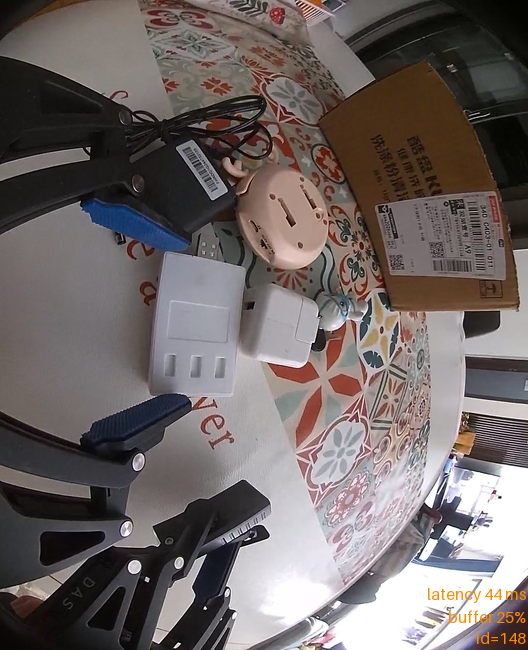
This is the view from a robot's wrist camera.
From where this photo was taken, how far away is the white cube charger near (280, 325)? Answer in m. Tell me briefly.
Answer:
Somewhere near 0.141 m.
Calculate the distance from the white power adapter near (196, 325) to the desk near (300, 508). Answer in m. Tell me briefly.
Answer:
0.206 m or so.
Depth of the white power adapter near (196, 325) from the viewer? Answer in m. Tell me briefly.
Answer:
About 0.129 m from the camera.
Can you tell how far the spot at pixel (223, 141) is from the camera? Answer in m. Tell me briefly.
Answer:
Approximately 0.151 m.
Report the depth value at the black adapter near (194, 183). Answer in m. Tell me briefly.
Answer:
Depth: 0.113 m.
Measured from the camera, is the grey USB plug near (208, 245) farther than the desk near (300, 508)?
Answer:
no
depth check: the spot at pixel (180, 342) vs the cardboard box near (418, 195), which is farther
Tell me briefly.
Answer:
The cardboard box near (418, 195) is further.
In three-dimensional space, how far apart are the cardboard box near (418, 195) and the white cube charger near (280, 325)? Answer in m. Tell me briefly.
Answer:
About 0.175 m apart.
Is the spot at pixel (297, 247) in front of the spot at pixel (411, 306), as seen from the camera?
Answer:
yes
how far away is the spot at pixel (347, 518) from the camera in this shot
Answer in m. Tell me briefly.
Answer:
I'd estimate 0.237 m.
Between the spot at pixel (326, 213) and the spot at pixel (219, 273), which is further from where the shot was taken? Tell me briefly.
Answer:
The spot at pixel (326, 213) is further.
